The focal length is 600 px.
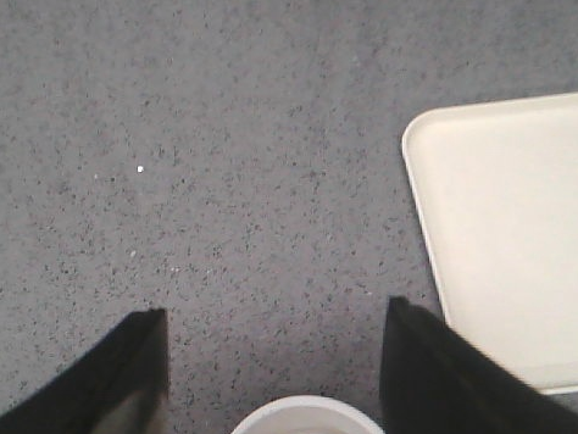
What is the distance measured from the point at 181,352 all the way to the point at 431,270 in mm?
179

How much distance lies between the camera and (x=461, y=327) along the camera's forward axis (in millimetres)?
397

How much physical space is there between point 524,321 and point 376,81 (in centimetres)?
22.2

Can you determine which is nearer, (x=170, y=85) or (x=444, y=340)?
(x=444, y=340)

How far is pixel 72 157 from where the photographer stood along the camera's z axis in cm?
47.2

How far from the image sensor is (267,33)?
1.731 ft

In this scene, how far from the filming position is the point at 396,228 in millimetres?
434

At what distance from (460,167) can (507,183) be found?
0.115 ft

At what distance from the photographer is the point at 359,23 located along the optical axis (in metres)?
0.529

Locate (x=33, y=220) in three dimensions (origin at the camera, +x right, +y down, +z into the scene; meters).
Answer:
(-0.193, 0.002, 0.447)

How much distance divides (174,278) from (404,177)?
18.6 cm

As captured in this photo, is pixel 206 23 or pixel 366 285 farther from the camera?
pixel 206 23

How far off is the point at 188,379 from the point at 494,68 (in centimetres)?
34.4

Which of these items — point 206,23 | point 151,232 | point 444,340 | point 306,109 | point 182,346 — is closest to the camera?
point 444,340

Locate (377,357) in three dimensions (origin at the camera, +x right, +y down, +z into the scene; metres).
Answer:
(0.057, 0.091, 0.392)

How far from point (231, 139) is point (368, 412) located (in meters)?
0.229

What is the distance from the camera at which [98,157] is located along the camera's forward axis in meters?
0.472

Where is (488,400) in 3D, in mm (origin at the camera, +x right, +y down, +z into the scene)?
(27, 25, 82)

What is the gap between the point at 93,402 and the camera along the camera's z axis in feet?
0.262

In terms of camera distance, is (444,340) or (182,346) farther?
(182,346)

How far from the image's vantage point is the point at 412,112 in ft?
1.578

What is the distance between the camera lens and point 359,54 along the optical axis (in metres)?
0.512

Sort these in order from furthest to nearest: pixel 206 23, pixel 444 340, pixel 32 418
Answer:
1. pixel 206 23
2. pixel 444 340
3. pixel 32 418
